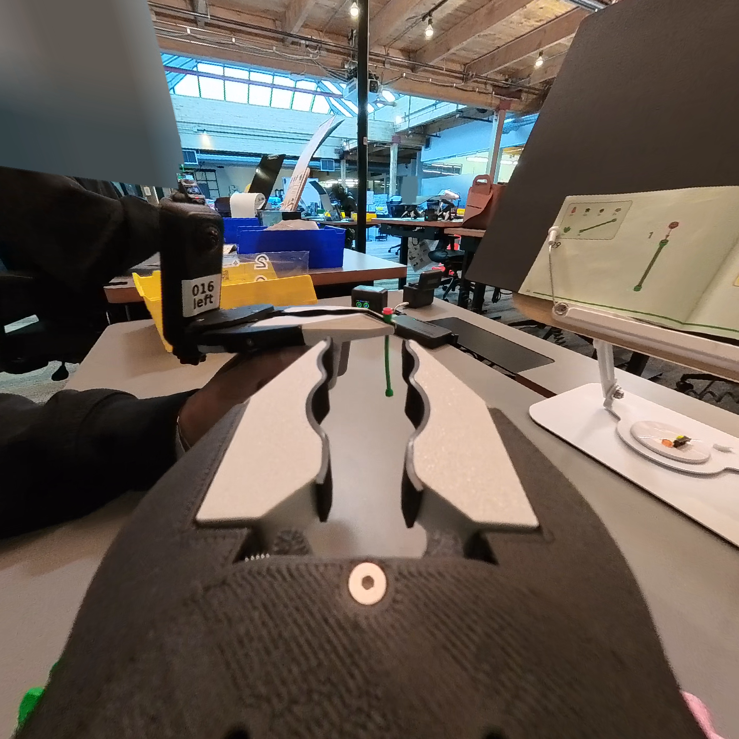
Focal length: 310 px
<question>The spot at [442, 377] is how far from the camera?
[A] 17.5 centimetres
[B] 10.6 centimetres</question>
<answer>[B]</answer>
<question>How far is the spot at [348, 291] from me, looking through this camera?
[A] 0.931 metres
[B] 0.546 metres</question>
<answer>[A]</answer>
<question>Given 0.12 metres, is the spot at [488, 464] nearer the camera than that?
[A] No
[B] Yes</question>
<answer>[B]</answer>
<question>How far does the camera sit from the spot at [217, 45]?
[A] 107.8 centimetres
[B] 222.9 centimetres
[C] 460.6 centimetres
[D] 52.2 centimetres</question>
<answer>[C]</answer>
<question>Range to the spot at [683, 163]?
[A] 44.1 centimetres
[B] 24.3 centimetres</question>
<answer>[B]</answer>
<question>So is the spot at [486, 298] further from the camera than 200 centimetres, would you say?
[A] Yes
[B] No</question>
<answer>[A]</answer>
